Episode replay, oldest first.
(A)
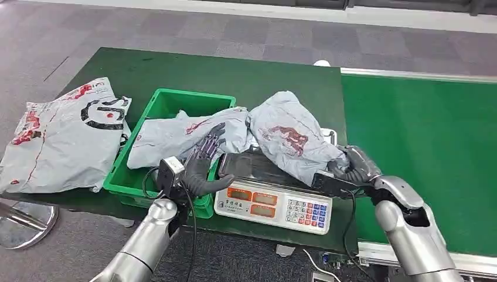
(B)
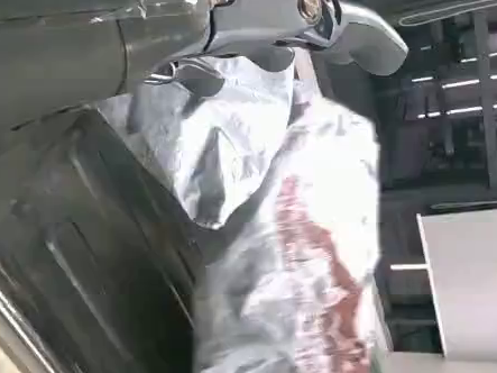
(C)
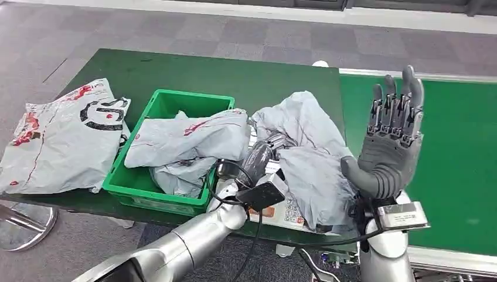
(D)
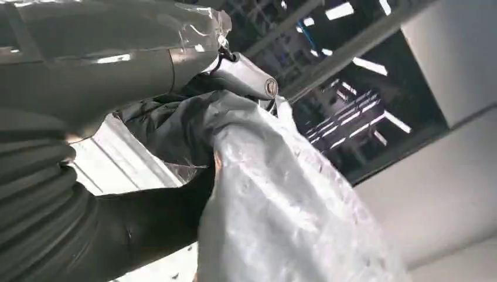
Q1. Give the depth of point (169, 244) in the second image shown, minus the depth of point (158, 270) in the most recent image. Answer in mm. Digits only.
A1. 102

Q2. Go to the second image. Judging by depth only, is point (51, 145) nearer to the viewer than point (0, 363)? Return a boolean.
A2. False

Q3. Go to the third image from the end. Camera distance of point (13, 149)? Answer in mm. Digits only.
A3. 224

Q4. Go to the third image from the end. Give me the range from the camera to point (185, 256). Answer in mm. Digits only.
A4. 351

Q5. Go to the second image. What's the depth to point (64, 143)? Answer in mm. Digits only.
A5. 254

